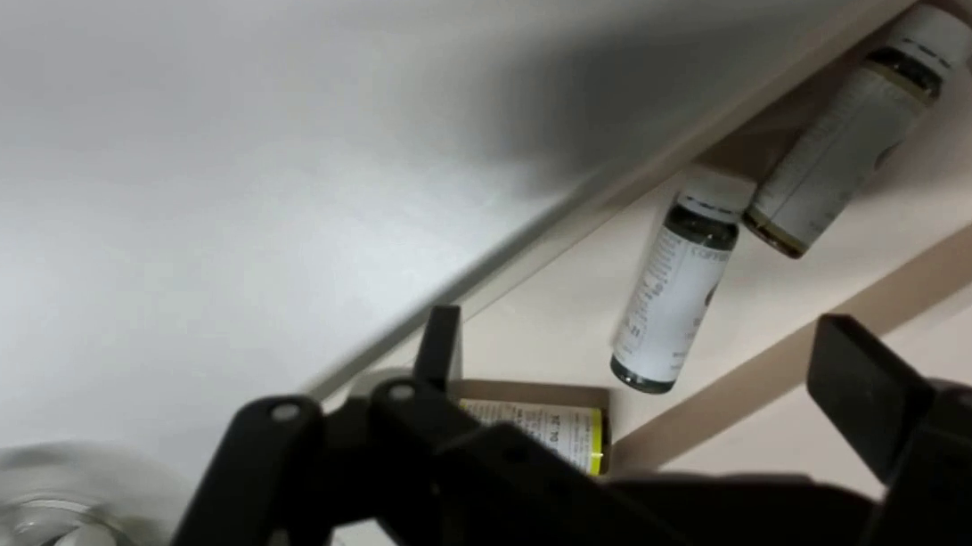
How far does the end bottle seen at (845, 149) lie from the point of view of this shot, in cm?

Roughly 19.4 cm.

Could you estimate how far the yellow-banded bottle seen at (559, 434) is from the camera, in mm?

Roughly 240 mm.

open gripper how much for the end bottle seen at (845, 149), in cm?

Roughly 2.3 cm.

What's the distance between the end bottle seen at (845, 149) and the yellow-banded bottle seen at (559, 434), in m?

Roughly 0.135 m.

